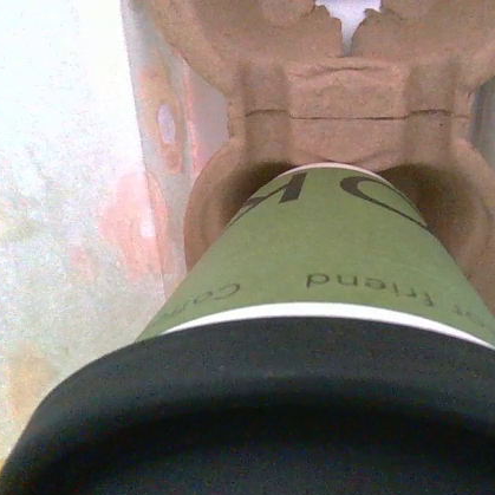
Would the pulp carrier at x=342, y=93 need a longer hook than the black-lidded takeout coffee at x=331, y=253 to pull it in to the camera?
=> yes
If y counts upward from the bottom of the image, does min(y of the black-lidded takeout coffee at x=331, y=253, y of the pulp carrier at x=342, y=93) equal the y of the black-lidded takeout coffee at x=331, y=253?
=> yes
After a quarter turn clockwise of the image, which of the pulp carrier at x=342, y=93 or the black-lidded takeout coffee at x=331, y=253 lies closer to the right edge?
=> the pulp carrier
To slide the pulp carrier at x=342, y=93 toward the centre of the photo, which side of it should you push on, right or left?
=> right
If the camera may only move in a straight line, which of the pulp carrier at x=342, y=93 or the black-lidded takeout coffee at x=331, y=253 is the shorter trip to bump?
=> the black-lidded takeout coffee
Suppose the black-lidded takeout coffee at x=331, y=253 gets nudged to the left in the picture; would it end up more centred?
=> yes
